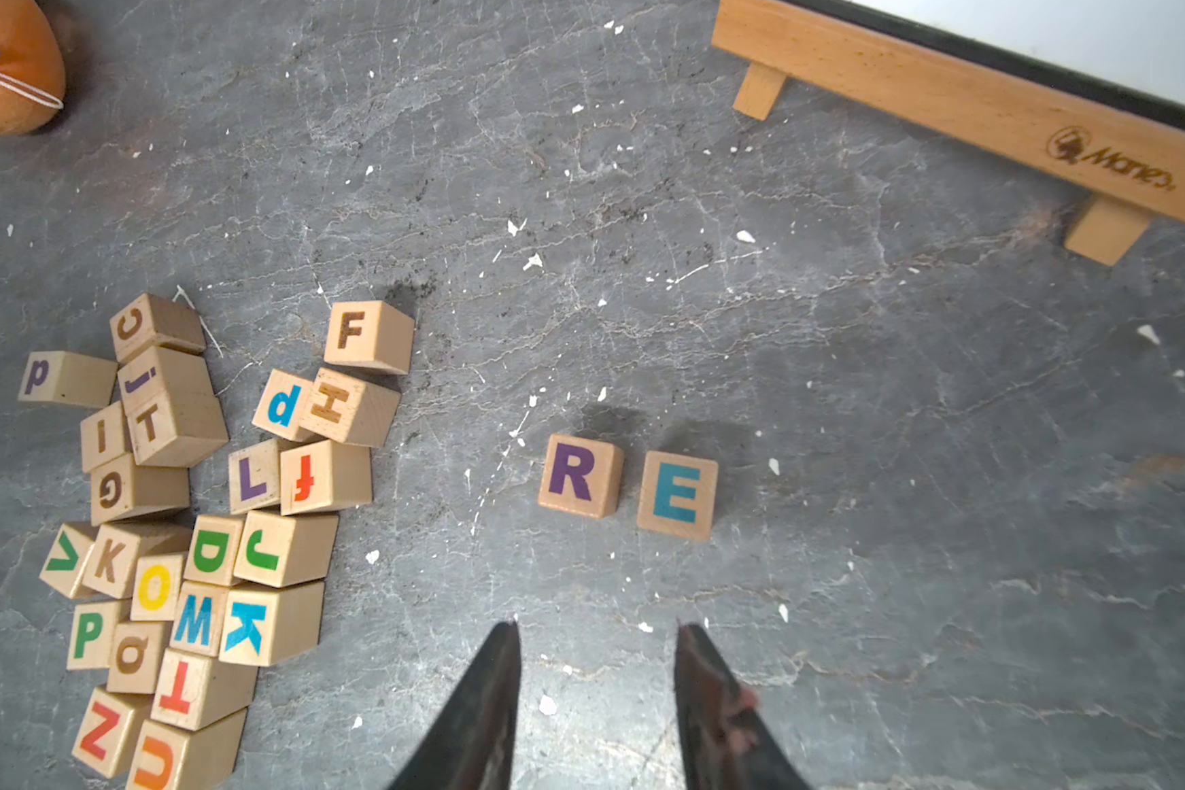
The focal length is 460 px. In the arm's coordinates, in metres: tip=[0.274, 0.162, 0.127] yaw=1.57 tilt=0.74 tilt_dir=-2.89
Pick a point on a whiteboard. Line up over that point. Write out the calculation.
Whiteboard: pixel (1144, 43)
Where the gripper would land: (665, 570)
Error right in the image ≈ 0.159 m
Error up in the image ≈ 0.157 m
Image right, in the arm's axes = (cos(yaw), sin(yaw)) = (cos(1.57), sin(1.57)) = (0.001, 1.000)
Image up, in the arm's axes = (-sin(yaw), cos(yaw)) = (-1.000, 0.001)
Move = error right * image right + error up * image up = 0.159 * (0.001, 1.000) + 0.157 * (-1.000, 0.001) = (-0.157, 0.159) m
Target = tip + move = (0.274, 0.162) + (-0.157, 0.159) = (0.117, 0.321) m
Distance to move = sqrt((-0.157)^2 + 0.159^2) = 0.223 m
Already lined up (within 0.02 m)? 0.223 >= 0.02, so no
